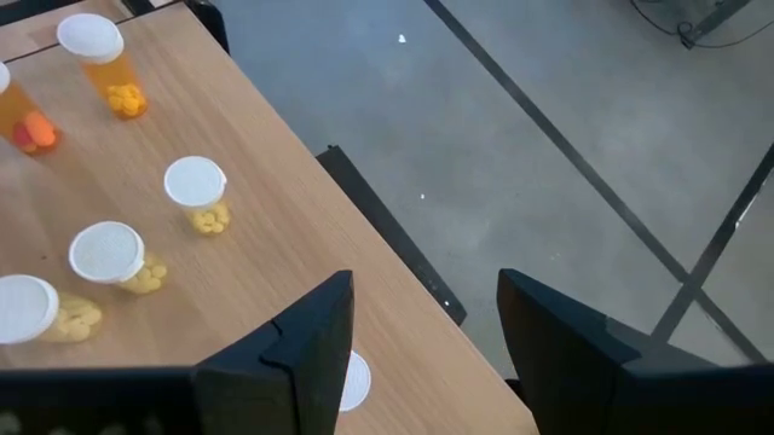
Prompt: What distance is the orange bottle at [28, 128] from the robot's fingertips (centimetres)?
Response: 24.4

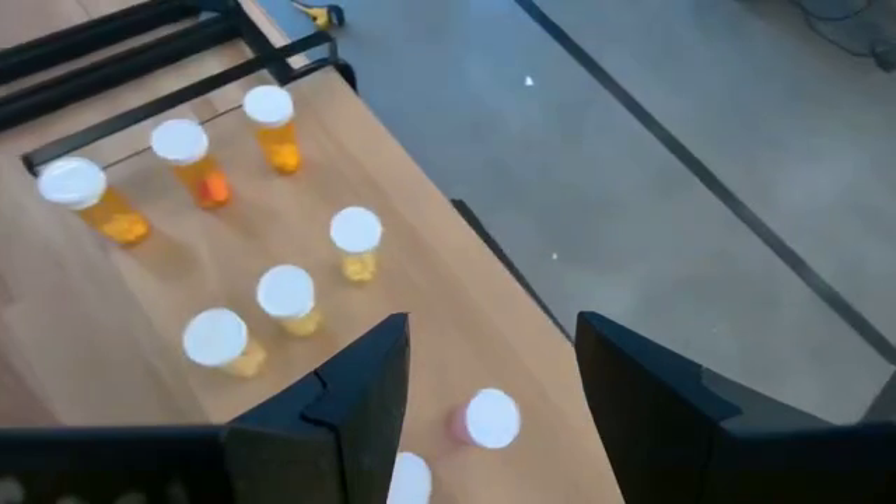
Prompt: What distance is the yellow medicine bottle at [178, 142] from the robot's fingertips (centimetres)?
Response: 22.2

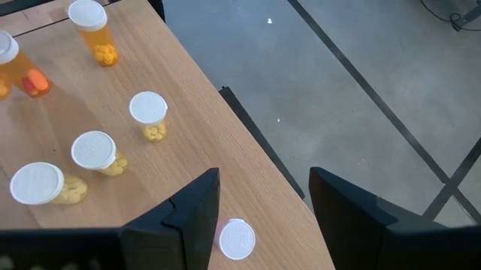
Prompt: What distance is the white cap at [37, 180] from the robot's fingertips (centimetres)?
Response: 14.6

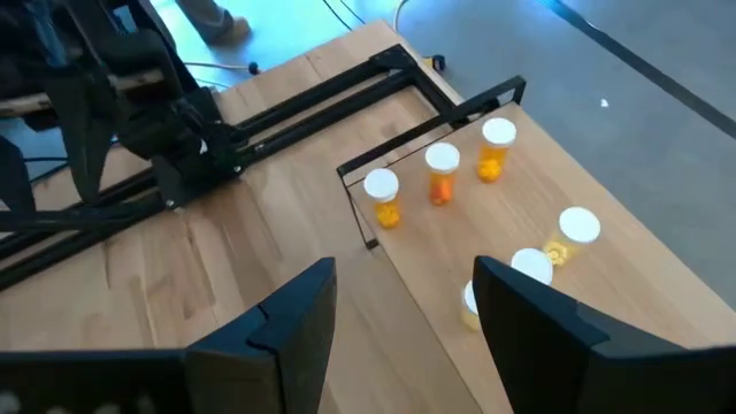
Prompt: What distance is the yellow medicine bottle at [443, 154] from the robot's fingertips (centimetres)?
Response: 19.9

